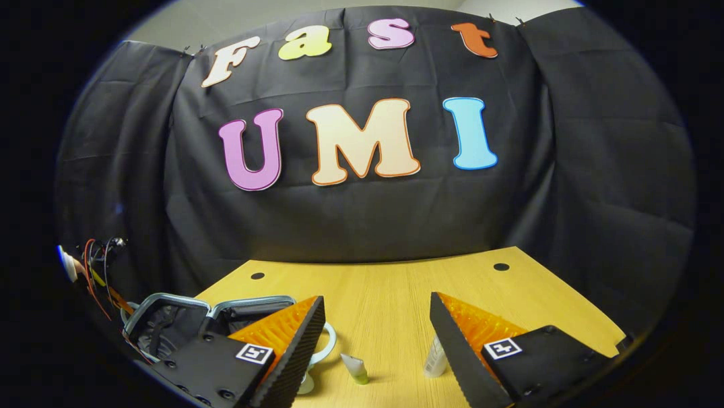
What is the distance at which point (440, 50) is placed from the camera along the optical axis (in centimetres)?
61.0

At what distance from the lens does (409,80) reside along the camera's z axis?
2.121ft

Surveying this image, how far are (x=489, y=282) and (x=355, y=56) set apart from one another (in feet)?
3.267

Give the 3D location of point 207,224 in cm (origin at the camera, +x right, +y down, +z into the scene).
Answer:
(-68.4, 9.9, 76.4)

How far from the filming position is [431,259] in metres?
0.728

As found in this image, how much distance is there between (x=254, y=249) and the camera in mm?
774

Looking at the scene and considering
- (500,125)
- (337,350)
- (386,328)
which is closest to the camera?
(337,350)

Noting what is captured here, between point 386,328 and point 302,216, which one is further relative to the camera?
point 302,216

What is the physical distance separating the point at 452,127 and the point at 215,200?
966 mm

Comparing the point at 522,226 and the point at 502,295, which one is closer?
the point at 502,295

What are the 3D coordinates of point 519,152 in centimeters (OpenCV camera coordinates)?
(59.0, -22.5, 63.0)

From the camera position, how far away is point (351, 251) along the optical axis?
2.452ft

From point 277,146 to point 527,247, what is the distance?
1.076 meters

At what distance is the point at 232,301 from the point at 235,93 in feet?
2.800

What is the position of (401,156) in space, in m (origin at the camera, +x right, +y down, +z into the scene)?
(0.127, -0.175, 0.680)

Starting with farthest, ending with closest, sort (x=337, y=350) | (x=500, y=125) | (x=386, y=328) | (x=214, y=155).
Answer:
(x=214, y=155), (x=500, y=125), (x=386, y=328), (x=337, y=350)

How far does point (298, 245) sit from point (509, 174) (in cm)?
83.6

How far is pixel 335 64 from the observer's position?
2.131 ft

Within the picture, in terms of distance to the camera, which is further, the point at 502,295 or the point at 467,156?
the point at 467,156

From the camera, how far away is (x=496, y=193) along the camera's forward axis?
670mm

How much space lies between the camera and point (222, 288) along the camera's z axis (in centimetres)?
57.6

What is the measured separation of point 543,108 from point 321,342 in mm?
1208

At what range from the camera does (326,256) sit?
76.0 cm
